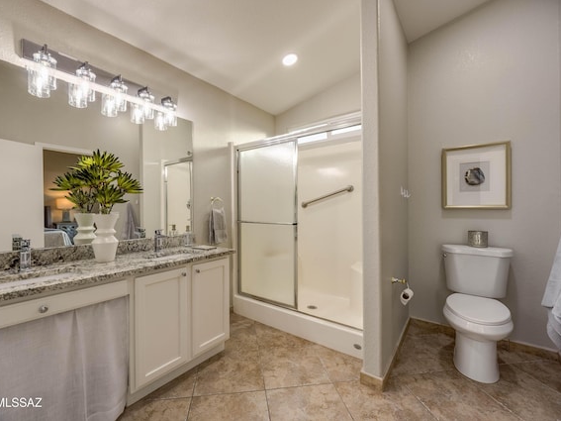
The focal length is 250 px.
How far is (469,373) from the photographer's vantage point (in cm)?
170

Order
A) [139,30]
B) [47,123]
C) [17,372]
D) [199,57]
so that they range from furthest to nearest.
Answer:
[199,57], [139,30], [47,123], [17,372]

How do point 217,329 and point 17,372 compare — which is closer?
point 17,372

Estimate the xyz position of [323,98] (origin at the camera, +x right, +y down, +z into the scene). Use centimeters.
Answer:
(50, -133, 294)

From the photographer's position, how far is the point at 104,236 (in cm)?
152

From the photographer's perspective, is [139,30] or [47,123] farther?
[139,30]

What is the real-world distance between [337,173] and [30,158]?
2.60 metres

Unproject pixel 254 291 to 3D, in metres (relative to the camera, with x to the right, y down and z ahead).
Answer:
(-0.28, 0.87, 2.62)

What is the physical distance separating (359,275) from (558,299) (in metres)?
1.29

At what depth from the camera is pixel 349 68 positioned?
2598 millimetres

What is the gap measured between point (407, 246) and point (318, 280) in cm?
110

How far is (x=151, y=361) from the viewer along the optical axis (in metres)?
1.42

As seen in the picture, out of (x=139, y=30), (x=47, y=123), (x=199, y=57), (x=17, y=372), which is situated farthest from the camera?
(x=199, y=57)

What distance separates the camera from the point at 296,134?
2288 millimetres

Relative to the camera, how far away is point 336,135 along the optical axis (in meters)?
2.62

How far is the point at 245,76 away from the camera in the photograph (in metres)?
2.46

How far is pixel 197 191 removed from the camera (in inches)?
93.2

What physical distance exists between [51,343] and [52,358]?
2.6 inches

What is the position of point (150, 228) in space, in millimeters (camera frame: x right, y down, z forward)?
(-1067, 146, 1976)

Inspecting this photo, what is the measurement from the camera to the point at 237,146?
106 inches

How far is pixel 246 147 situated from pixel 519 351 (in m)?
2.94

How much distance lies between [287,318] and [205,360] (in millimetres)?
780

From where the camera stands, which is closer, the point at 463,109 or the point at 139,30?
the point at 139,30
